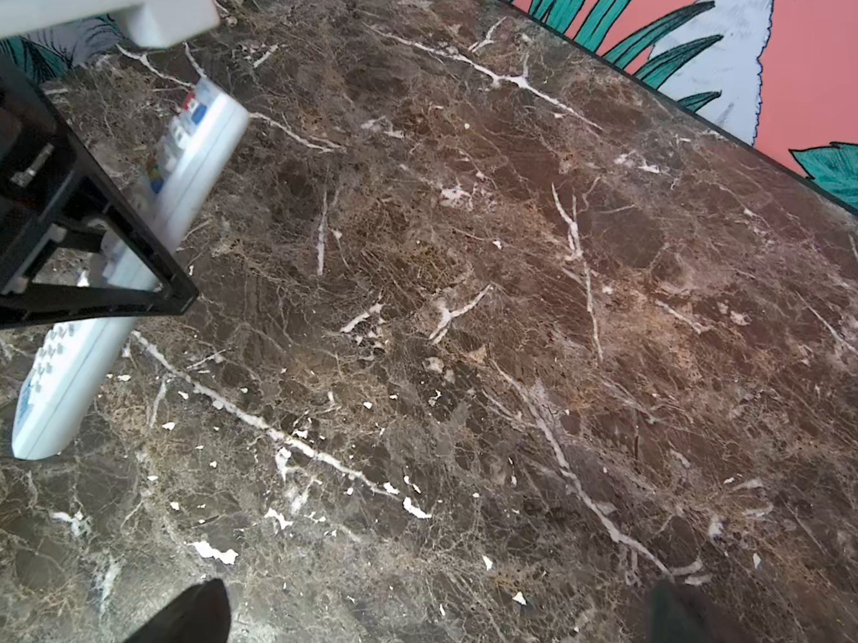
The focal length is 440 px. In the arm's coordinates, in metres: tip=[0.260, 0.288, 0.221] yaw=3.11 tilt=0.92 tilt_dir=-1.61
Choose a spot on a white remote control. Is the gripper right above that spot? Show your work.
White remote control: pixel (75, 358)
Where the gripper would land: (423, 593)
Offset right in the picture ~ -0.159 m
Offset up in the picture ~ 0.091 m
Picture right, in the arm's axes = (cos(yaw), sin(yaw)) = (cos(3.11), sin(3.11)) = (-1.000, 0.032)
Picture up, in the arm's axes = (-sin(yaw), cos(yaw)) = (-0.032, -1.000)
Move = offset right * picture right + offset up * picture up = -0.159 * (-1.000, 0.032) + 0.091 * (-0.032, -1.000) = (0.156, -0.096) m
Target = tip + move = (0.260, 0.288) + (0.156, -0.096) = (0.416, 0.192) m
Length of the move = sqrt(0.156**2 + (-0.096)**2) = 0.183 m
Lined up (within 0.02 m)? 0.183 >= 0.02, so no
